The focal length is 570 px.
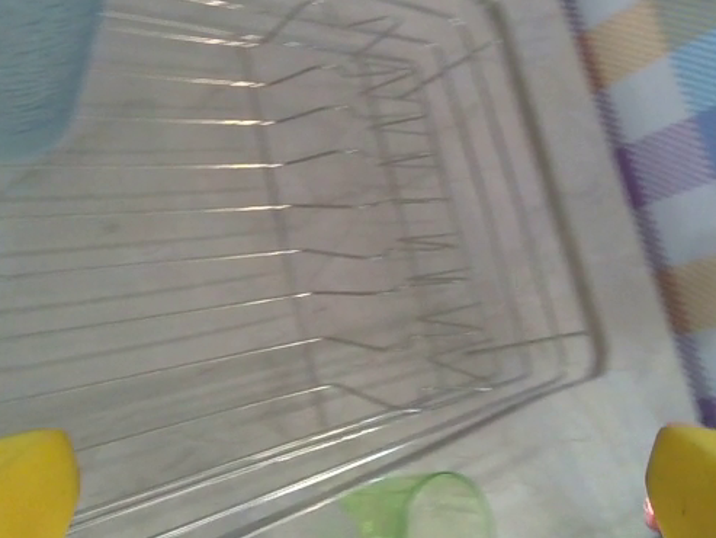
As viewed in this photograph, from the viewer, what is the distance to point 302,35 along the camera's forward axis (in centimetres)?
46.3

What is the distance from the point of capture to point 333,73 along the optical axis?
0.473 metres

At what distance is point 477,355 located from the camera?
0.488m

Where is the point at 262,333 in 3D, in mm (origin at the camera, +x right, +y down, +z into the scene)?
(-63, 42, 378)

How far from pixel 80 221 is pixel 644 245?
64.0cm

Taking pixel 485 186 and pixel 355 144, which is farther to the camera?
pixel 485 186

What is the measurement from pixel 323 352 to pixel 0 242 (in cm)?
20.8

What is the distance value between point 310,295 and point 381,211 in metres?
0.103

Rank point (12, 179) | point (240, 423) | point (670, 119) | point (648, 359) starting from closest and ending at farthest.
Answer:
point (12, 179), point (240, 423), point (648, 359), point (670, 119)

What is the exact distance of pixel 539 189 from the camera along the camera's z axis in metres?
0.604

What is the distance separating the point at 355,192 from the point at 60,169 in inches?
8.39

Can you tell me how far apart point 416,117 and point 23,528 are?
48.3cm

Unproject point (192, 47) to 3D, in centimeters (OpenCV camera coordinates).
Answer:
(-11.9, -15.9, 40.0)

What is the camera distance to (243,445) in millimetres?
353

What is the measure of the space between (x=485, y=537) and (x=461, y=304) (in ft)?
0.631

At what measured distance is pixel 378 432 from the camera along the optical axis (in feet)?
1.351

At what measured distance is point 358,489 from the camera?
0.387 m

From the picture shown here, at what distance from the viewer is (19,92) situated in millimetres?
238

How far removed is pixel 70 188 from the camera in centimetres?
33.0

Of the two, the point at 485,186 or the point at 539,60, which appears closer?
the point at 485,186

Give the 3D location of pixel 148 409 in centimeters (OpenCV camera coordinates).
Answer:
(-11.9, 8.0, 32.6)

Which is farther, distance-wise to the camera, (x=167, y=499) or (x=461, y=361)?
(x=461, y=361)

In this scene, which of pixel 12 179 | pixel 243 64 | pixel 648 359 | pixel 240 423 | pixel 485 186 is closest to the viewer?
pixel 12 179
